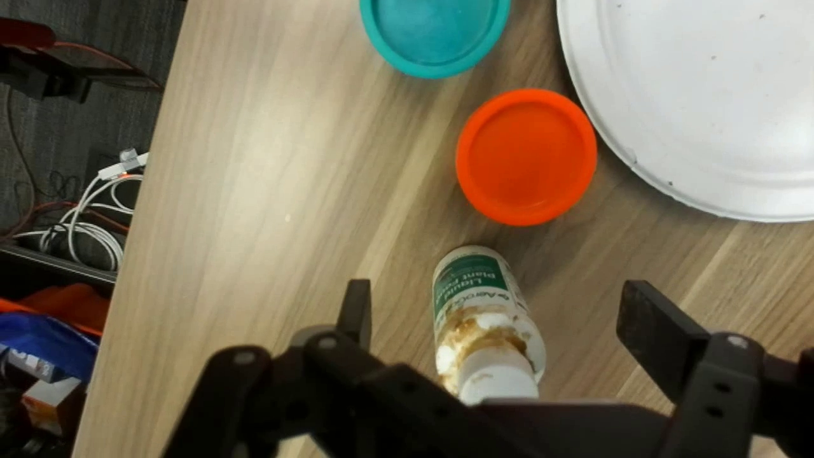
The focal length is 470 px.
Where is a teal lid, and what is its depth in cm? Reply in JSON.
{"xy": [435, 32], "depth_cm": 16.5}
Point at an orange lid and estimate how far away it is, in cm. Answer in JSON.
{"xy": [526, 157], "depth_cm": 17.6}
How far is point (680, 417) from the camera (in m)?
0.082
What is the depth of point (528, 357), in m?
0.172
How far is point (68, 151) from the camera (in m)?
1.327
